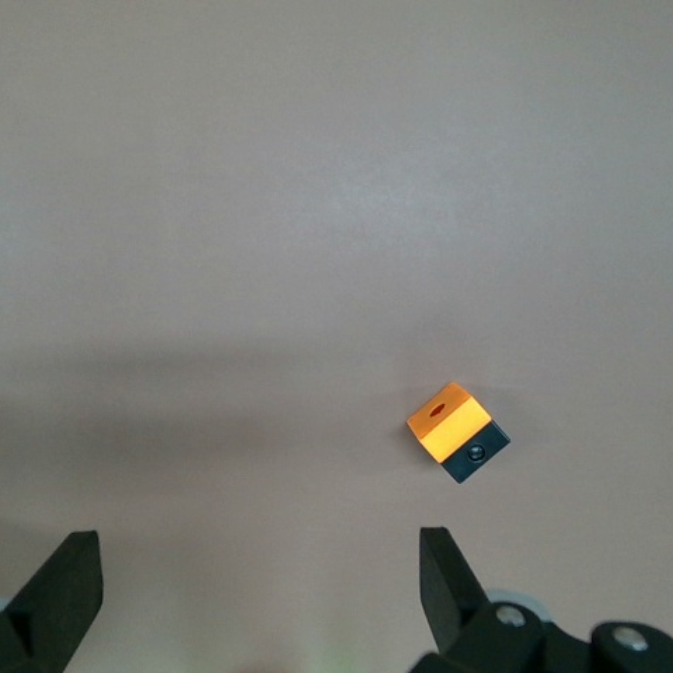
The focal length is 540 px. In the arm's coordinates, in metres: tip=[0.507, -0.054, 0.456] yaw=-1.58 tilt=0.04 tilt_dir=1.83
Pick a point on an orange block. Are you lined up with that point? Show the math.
Orange block: at (450, 421)
Going straight down, the gripper lands at: (297, 340)
Offset right in the image ≈ 0.158 m
Offset up in the image ≈ -0.077 m
Image right, in the arm's axes = (cos(yaw), sin(yaw)) = (cos(-1.58), sin(-1.58)) = (-0.009, -1.000)
Image up, in the arm's axes = (-sin(yaw), cos(yaw)) = (1.000, -0.009)
Move = offset right * image right + offset up * image up = 0.158 * (-0.009, -1.000) + (-0.077) * (1.000, -0.009) = (-0.078, -0.157) m
New position = tip + move = (0.507, -0.054) + (-0.078, -0.157) = (0.429, -0.211) m
Distance to move = sqrt((-0.078)^2 + (-0.157)^2) = 0.175 m
Lined up (within 0.02 m)? 0.175 >= 0.02, so no
